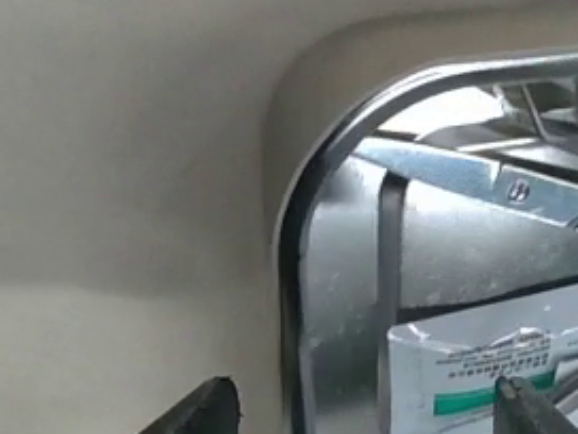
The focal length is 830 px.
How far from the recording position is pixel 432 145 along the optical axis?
0.553ft

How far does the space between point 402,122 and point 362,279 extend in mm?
37

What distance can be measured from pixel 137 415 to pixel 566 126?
11.4 cm

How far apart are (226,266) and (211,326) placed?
0.049 feet

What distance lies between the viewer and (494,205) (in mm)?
179

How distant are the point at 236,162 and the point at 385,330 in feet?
0.179

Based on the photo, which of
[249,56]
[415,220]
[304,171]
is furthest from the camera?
[415,220]

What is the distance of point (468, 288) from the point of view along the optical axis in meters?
0.189

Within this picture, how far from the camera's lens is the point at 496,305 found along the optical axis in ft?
0.626

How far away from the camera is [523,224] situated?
18.3cm

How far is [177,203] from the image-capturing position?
6.53 inches

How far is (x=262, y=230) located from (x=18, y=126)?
50 mm

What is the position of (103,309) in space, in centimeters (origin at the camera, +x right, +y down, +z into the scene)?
(-3.7, 1.9, 17.4)

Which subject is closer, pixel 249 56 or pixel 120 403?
pixel 249 56

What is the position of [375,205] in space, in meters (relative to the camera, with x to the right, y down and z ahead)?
(0.018, -0.002, 0.174)

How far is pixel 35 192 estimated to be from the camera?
15.9 cm

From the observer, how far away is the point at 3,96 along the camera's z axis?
0.488 ft

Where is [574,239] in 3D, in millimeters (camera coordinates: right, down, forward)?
(67, 5, 188)

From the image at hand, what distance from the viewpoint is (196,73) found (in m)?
0.154

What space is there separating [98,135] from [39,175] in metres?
0.013

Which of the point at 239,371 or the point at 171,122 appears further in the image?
the point at 239,371

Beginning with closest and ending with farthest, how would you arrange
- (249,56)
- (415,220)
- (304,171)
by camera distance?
(304,171) → (249,56) → (415,220)
